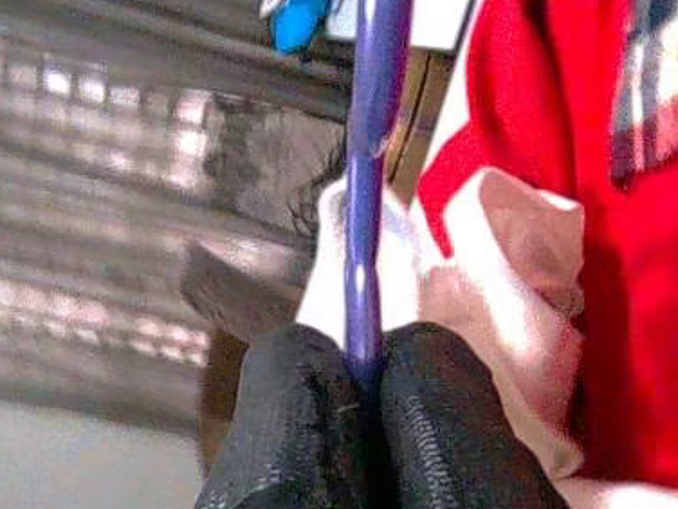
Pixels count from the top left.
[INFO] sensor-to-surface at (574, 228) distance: 23.1 centimeters.
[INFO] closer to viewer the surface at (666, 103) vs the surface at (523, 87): The surface at (666, 103).
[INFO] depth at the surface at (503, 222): 23.0 centimeters.
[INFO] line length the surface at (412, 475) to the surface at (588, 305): 16.6 centimeters.
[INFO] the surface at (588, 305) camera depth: 21.9 centimeters.
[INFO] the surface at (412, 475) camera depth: 6.7 centimeters.
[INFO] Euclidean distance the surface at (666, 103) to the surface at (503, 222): 6.3 centimeters.
